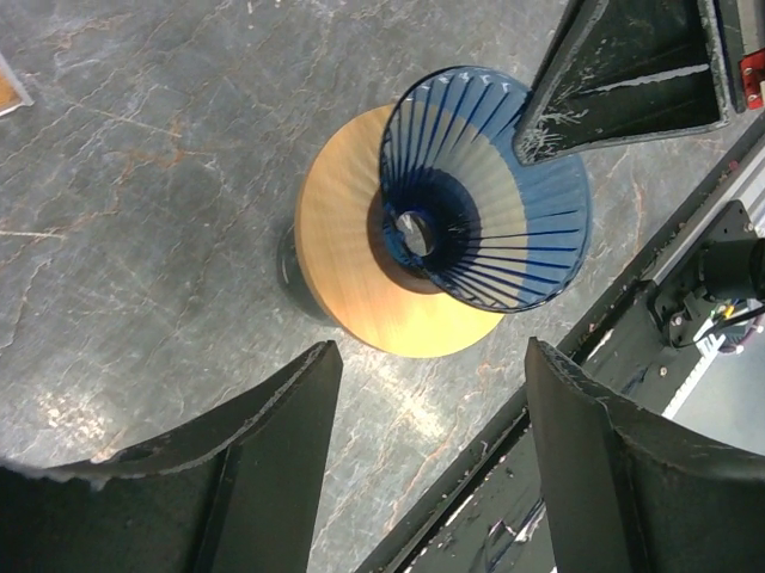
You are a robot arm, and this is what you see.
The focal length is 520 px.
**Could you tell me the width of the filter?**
8.9 cm

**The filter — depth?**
24.9 cm

